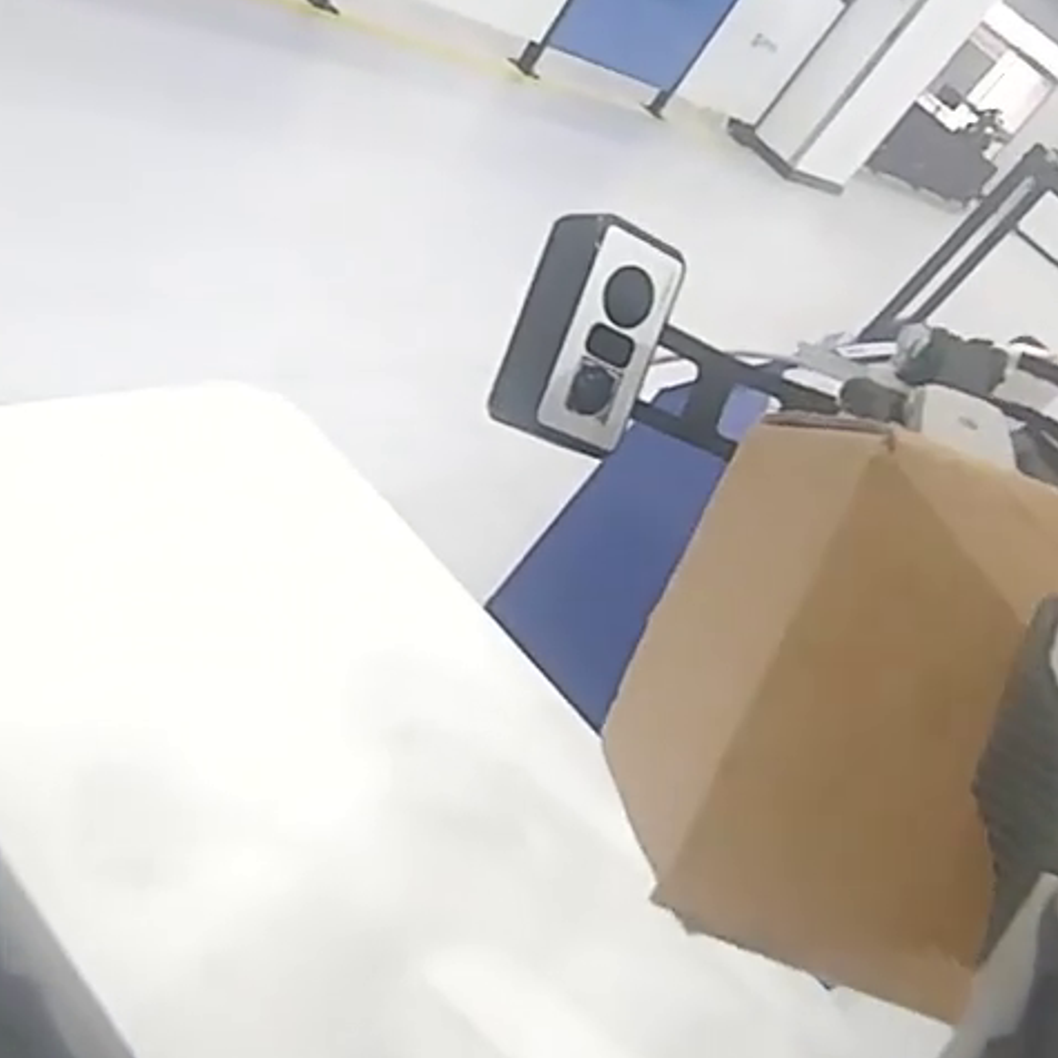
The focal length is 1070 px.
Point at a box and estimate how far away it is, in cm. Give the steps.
Pixel: (840, 622)
Edges: (848, 985), (1051, 488)
Apparent span = √((1051 − 848)² + (985 − 488)²) = 537 px
Physical span ≈ 8.0 cm
Distance = focal length × physical span ÷ apparent span = 1070 × 8.0 ÷ 537 = 15.9 cm
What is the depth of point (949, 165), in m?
6.717
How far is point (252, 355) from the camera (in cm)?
213.7
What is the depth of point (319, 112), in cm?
324.1
